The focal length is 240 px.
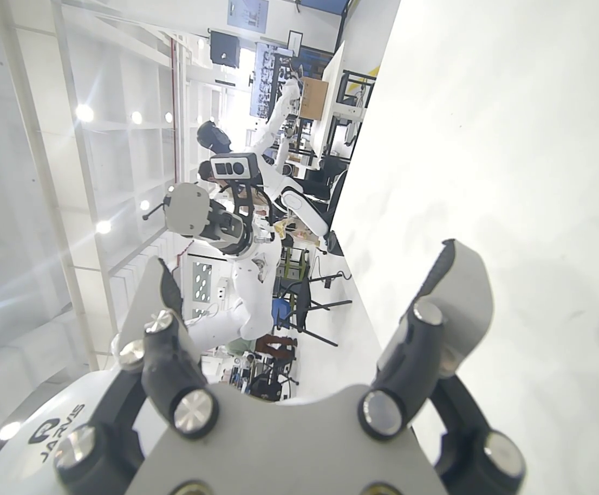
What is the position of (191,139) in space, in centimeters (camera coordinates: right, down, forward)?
(-215.7, -218.4, 487.1)

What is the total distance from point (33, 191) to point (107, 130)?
3.927 feet

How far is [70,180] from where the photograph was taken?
3.06 metres

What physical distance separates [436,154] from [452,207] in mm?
78

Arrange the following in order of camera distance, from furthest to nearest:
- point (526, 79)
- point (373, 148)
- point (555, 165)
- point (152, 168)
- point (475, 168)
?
point (152, 168) > point (373, 148) > point (475, 168) > point (526, 79) > point (555, 165)

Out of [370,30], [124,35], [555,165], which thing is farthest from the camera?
[124,35]

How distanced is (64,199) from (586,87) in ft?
14.21

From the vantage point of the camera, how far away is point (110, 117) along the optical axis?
354.6 cm

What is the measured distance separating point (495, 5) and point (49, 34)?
4410mm

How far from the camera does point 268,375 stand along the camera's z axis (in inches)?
128.33

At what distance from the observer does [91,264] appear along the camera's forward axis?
3.34 m

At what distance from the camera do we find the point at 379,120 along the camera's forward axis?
457 millimetres

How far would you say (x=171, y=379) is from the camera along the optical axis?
6.8 cm

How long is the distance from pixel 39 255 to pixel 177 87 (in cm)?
343.7

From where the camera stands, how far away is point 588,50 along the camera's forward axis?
134 mm

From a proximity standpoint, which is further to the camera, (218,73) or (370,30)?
(218,73)

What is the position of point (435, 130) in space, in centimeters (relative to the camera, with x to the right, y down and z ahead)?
(16.4, -14.1, 27.8)

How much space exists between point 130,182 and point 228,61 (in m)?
2.58

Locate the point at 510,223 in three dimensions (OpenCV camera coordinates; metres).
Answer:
(0.157, -0.018, 0.173)

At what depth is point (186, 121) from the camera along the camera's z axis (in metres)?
4.64

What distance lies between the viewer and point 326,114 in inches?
56.06

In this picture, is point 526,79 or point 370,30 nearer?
point 526,79
